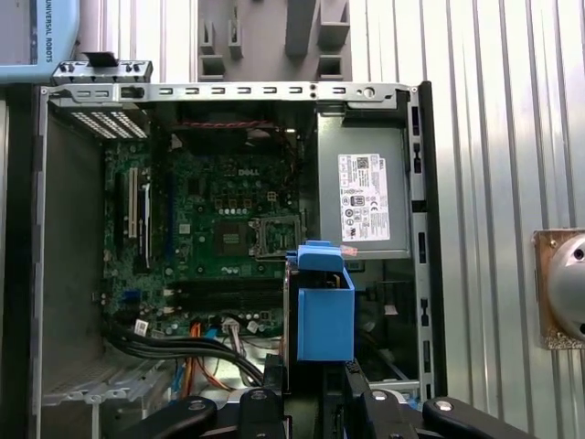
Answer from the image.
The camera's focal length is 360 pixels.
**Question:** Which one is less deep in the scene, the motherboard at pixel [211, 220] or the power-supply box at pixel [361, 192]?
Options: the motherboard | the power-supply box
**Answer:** the power-supply box

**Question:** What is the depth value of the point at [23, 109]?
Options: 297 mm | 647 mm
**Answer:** 297 mm

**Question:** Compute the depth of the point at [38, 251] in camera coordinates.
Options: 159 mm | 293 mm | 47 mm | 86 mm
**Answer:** 293 mm

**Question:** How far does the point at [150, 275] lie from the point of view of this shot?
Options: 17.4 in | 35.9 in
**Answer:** 17.4 in

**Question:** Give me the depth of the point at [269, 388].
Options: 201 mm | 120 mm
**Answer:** 120 mm

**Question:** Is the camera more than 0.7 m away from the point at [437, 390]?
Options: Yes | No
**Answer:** No

